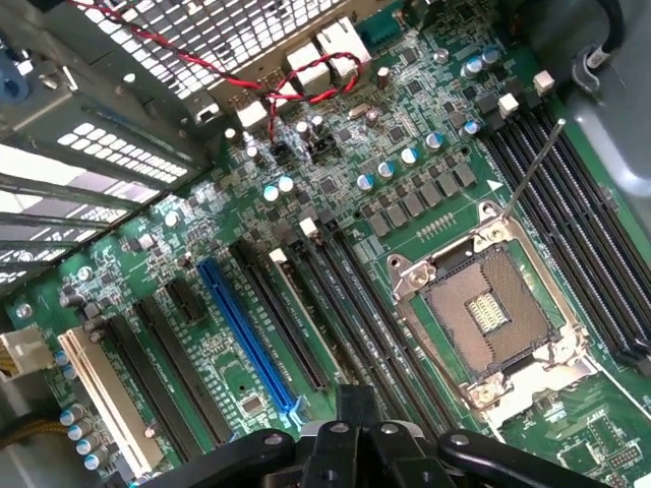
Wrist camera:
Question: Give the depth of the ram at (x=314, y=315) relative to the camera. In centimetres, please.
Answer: The camera is 21.5 cm from the ram at (x=314, y=315).

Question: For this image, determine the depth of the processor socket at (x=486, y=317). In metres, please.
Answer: That's 0.212 m.

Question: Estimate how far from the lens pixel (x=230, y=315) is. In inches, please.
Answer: It's about 8.2 in away.

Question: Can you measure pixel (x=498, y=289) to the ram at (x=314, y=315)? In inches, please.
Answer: Somewhere around 3.9 in.

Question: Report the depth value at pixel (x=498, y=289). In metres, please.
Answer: About 0.210 m.

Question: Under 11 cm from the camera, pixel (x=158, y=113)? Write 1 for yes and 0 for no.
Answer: 0

